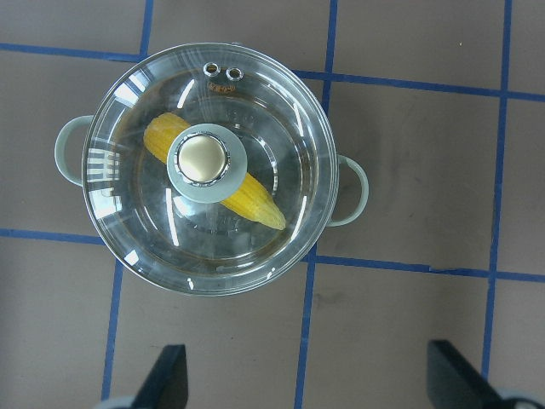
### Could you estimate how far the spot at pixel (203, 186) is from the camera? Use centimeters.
32.0 cm

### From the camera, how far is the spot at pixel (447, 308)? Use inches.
20.1 in

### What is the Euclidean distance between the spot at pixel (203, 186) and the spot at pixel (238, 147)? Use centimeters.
4.6 cm

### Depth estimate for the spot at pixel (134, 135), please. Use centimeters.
41.0 cm

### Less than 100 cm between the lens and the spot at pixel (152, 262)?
Yes

